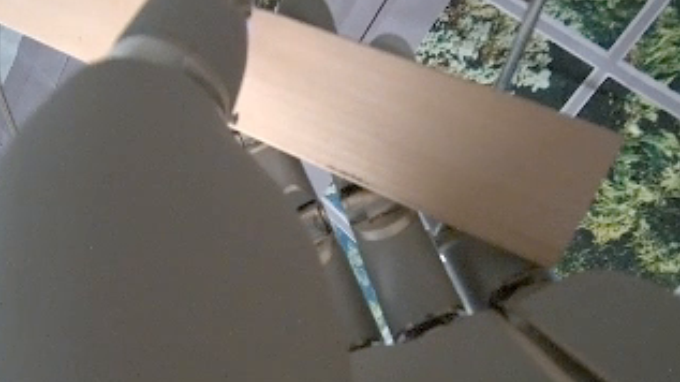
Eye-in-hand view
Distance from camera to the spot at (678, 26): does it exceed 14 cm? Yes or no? yes
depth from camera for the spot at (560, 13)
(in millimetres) Somewhere near 375 mm.
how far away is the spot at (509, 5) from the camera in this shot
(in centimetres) 38.6 cm, roughly.
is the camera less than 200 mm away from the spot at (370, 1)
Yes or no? no
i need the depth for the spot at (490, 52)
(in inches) It's 15.3 in away.
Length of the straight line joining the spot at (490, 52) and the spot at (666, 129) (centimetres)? I get 12.2 cm.
